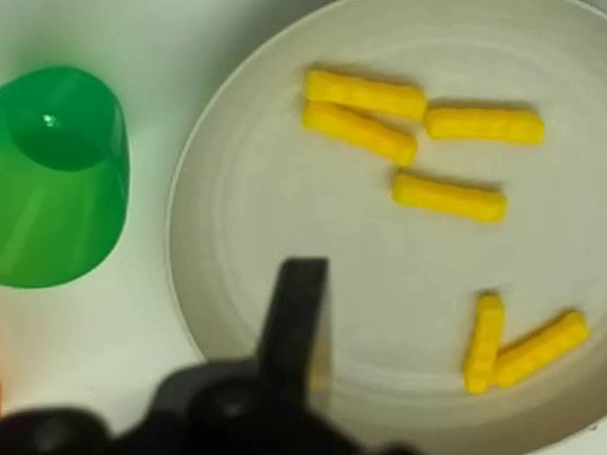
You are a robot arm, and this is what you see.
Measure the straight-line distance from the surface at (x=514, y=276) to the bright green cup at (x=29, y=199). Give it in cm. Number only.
22.4
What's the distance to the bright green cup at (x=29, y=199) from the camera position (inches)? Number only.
18.0
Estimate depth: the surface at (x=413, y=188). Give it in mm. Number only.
466
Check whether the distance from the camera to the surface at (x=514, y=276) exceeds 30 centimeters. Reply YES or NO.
YES
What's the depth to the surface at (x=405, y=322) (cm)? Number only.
51.6
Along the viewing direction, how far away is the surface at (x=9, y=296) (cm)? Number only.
51.6
